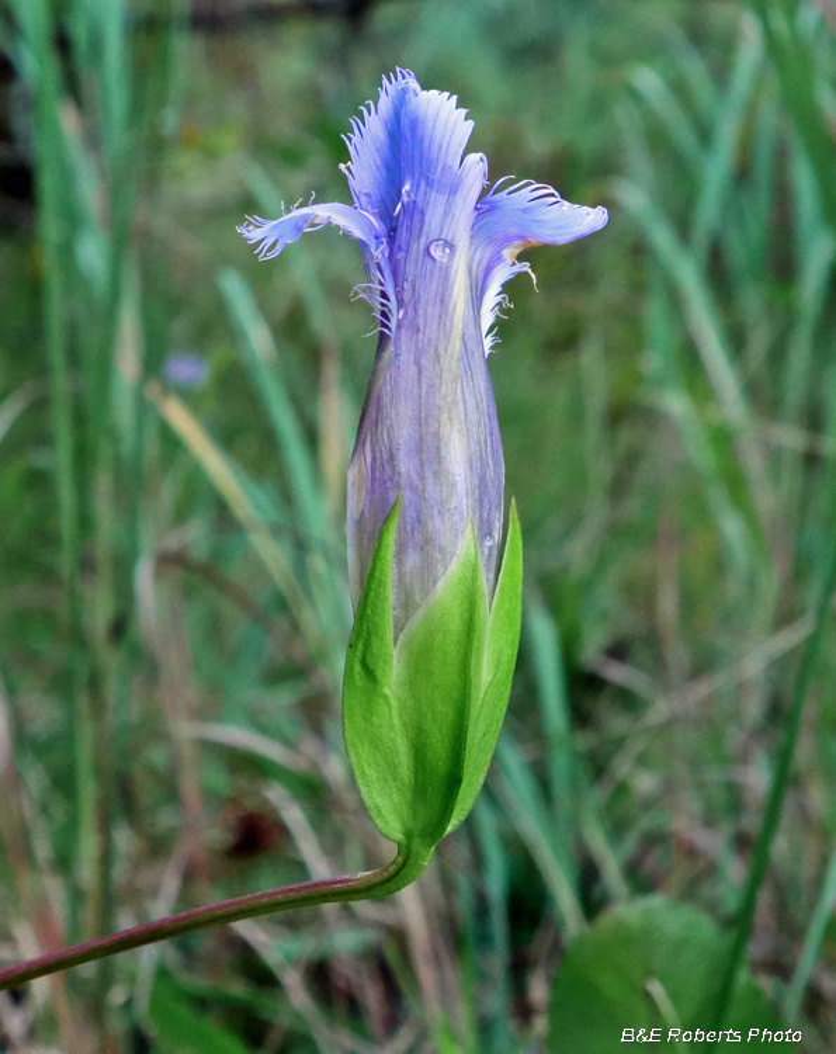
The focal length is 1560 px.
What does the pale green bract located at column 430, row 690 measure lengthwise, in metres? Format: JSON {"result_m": 0.020}
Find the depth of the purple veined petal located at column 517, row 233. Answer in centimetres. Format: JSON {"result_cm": 10.7}
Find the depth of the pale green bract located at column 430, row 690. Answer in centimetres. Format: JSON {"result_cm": 9.8}
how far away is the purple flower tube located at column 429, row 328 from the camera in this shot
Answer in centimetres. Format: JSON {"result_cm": 10.3}
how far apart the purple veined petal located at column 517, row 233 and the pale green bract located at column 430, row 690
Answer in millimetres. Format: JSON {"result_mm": 32}
